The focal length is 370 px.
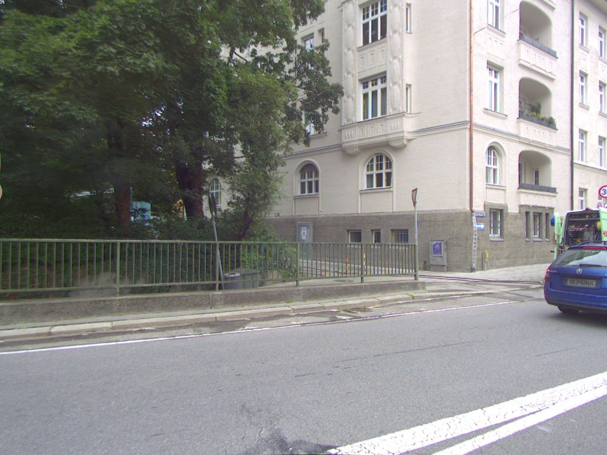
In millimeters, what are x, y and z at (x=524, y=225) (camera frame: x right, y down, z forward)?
(11980, -125, 19835)

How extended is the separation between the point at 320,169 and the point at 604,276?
57.7ft

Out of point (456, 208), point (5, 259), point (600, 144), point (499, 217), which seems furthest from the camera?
point (600, 144)

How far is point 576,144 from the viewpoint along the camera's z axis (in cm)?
2339

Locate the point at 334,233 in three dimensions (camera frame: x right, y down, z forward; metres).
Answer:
(1.82, 0.35, 21.73)

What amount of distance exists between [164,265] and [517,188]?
1740 cm

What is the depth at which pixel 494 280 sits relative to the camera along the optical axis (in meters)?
13.0

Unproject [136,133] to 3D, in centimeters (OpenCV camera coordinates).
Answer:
(-522, -283, 1188)

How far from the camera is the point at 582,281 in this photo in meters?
6.25

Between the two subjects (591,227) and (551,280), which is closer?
(551,280)

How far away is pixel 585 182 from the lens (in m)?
23.6

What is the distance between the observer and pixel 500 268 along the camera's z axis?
1700 centimetres

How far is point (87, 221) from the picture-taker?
41.5ft

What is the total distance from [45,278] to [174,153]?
5.32 meters

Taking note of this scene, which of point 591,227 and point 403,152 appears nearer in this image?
point 591,227

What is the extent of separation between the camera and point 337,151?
21.9 metres

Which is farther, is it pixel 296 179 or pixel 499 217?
pixel 296 179

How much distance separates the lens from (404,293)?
366 inches

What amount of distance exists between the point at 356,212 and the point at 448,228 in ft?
17.2

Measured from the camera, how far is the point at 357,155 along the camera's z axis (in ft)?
68.5

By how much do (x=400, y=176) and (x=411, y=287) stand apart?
33.8ft

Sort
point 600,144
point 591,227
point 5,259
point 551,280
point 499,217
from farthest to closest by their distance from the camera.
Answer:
point 600,144, point 499,217, point 591,227, point 5,259, point 551,280

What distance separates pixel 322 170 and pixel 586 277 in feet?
56.7
